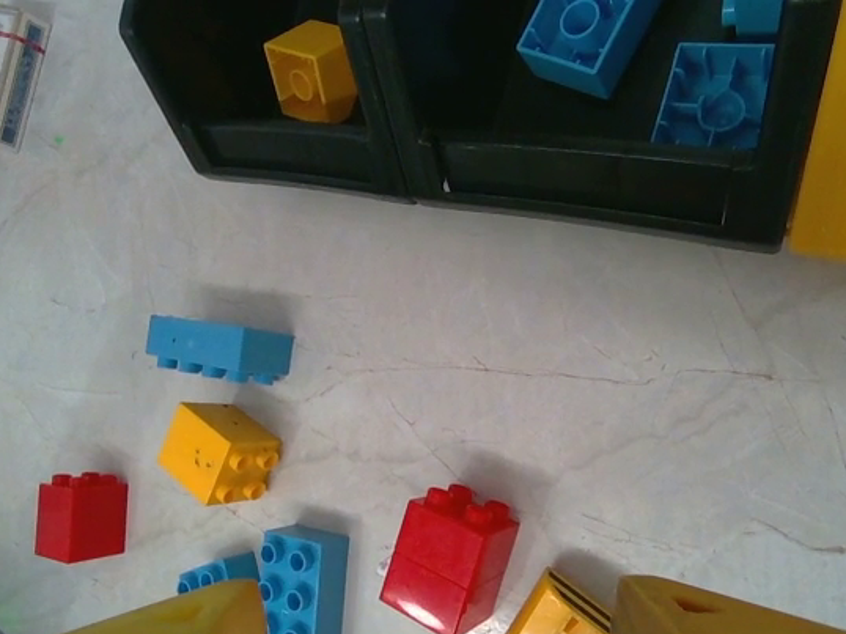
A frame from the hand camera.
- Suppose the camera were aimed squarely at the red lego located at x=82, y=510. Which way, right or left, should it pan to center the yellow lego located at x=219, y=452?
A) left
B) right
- B)
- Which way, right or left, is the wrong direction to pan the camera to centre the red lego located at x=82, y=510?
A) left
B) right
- B)
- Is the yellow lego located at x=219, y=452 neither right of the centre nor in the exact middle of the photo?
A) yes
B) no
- A)
